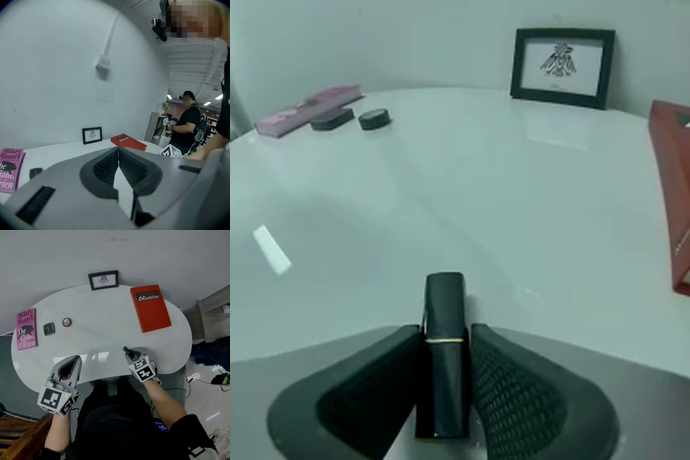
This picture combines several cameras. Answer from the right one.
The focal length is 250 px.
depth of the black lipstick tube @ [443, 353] ~10.9 cm
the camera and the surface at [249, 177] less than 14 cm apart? no
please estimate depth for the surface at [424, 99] ~43.6 cm
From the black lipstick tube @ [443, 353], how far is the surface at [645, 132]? ~32.8 cm
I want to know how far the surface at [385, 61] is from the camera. ~53.8 cm
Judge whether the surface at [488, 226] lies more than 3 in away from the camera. yes
